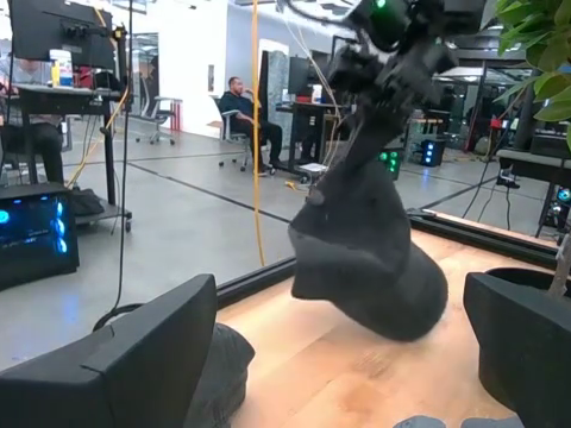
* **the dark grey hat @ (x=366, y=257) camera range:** 15.4 inches
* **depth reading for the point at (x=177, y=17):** 208.9 inches
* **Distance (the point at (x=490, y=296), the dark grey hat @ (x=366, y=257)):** 12.0 inches
